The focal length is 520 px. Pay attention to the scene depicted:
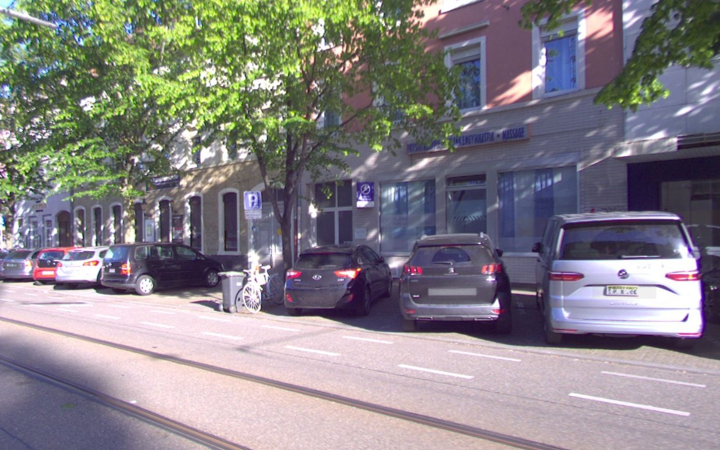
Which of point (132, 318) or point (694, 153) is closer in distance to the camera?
point (132, 318)

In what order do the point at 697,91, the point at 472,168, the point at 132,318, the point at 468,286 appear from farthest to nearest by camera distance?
1. the point at 472,168
2. the point at 697,91
3. the point at 132,318
4. the point at 468,286

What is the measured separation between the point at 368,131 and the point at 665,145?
23.6 ft

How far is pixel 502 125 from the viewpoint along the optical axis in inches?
588

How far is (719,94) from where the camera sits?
12237mm

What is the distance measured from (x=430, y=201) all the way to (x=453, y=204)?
2.57 feet

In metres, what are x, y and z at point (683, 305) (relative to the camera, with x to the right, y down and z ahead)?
(4.08, 1.00, 7.04)

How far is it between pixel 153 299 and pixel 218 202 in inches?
324

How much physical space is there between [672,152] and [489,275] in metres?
6.92

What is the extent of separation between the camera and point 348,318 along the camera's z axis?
1036 centimetres

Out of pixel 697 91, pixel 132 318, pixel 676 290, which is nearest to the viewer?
pixel 676 290

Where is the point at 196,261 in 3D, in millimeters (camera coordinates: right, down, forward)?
(-5692, 1234, 17615)

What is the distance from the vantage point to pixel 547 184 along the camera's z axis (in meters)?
14.5

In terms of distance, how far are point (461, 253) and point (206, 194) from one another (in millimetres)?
14738

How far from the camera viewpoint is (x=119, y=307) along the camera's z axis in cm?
1250

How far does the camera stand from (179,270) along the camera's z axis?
16678mm

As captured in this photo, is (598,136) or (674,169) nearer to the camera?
(674,169)

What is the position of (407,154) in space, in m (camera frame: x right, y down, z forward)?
(1.48, -2.18, 16.73)

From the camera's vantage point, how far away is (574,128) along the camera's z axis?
13981 mm

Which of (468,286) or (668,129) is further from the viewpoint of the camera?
(668,129)

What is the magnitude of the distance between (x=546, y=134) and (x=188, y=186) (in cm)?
1576

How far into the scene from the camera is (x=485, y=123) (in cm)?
1530

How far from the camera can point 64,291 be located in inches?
688
